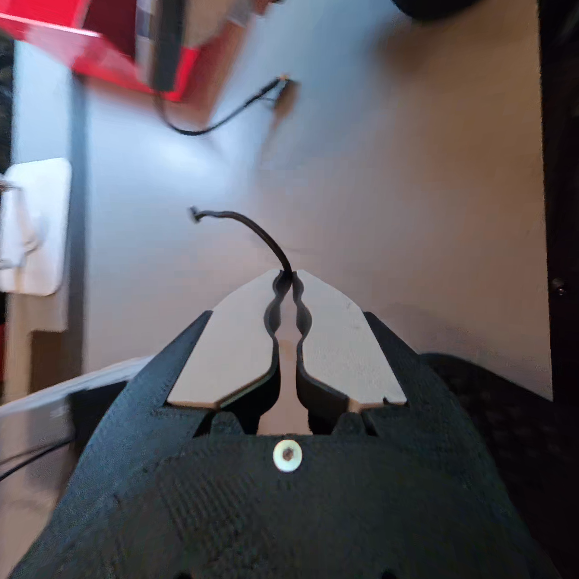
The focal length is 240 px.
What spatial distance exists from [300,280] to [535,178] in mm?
243

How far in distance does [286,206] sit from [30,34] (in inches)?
15.92

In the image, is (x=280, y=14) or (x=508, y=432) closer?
(x=508, y=432)

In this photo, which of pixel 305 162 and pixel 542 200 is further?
pixel 305 162

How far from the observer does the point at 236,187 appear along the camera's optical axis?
0.30 m

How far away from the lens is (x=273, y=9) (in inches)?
11.45

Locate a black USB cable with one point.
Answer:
[250,224]

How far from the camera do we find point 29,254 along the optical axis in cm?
41.6

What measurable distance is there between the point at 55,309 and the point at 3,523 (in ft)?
1.25

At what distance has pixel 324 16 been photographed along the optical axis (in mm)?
271

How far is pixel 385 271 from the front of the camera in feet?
0.80

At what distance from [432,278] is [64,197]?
0.54 meters

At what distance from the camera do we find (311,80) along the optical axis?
274 mm

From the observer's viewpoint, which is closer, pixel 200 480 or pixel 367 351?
pixel 200 480

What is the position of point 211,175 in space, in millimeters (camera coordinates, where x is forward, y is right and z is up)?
(312, -101, 146)

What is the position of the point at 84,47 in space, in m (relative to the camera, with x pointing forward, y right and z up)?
(0.277, -0.233, 0.276)

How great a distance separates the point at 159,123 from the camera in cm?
34.1

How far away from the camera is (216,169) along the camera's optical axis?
31.1 cm
